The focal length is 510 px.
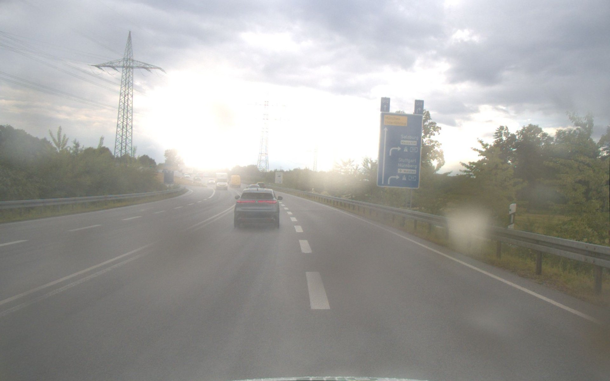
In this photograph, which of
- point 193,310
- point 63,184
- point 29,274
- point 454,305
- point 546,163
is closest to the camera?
point 193,310

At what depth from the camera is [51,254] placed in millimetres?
11586

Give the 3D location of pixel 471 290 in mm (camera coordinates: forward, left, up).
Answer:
(7995, -2524, -1539)

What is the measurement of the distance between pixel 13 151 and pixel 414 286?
113ft

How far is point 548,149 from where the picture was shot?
19.2m

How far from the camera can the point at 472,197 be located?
28.8 metres

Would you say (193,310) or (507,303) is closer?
(193,310)

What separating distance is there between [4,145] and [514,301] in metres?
37.0

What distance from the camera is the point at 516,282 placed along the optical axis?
8.74 m

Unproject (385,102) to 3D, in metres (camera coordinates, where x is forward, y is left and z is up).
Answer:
(33.16, -4.87, 5.23)

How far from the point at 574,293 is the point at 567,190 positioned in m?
10.9

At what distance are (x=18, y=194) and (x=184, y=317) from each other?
28355 mm

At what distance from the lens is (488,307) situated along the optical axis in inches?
271

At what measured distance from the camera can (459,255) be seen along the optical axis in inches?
497

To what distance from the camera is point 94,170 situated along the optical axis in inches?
1734

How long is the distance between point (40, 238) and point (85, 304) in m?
9.86

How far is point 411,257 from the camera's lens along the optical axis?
11.9 m

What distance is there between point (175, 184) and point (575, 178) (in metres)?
59.5

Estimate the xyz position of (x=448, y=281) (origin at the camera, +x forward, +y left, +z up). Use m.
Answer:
(8.79, -2.37, -1.54)

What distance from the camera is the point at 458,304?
7077 mm

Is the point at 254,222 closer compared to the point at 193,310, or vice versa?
the point at 193,310

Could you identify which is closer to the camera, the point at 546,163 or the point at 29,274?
the point at 29,274

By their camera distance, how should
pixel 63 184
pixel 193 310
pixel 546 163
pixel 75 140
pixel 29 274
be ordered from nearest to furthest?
1. pixel 193 310
2. pixel 29 274
3. pixel 546 163
4. pixel 63 184
5. pixel 75 140
